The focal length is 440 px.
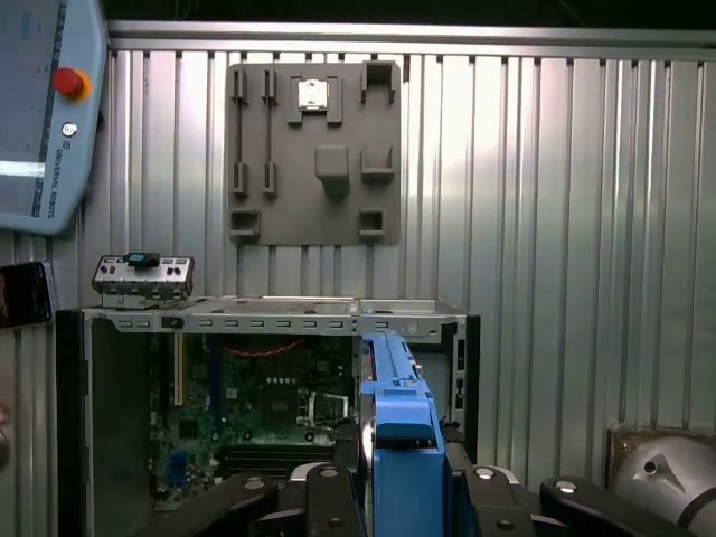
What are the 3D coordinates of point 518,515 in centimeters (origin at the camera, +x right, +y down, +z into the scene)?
(3.5, 5.2, 9.4)

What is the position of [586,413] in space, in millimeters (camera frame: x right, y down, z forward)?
(285, 173, 546)

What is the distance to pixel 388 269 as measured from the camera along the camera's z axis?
543mm

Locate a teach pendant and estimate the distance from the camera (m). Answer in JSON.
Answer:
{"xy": [45, 112], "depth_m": 0.507}

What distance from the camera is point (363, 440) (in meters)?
0.143

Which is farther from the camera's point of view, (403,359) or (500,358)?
(500,358)

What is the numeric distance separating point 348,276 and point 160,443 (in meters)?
0.304

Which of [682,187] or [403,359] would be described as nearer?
[403,359]

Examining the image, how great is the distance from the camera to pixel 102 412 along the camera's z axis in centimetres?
40.3

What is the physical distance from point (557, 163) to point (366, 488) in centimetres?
51.3

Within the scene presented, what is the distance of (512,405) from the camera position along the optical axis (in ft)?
1.792

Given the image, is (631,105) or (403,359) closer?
(403,359)

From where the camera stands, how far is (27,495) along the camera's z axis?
0.554 meters

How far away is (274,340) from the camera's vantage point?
1.725 ft

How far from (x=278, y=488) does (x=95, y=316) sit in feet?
1.116

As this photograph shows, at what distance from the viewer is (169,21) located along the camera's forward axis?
21.15 inches

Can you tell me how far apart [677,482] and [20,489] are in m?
0.782

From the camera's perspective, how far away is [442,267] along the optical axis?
1.780 ft
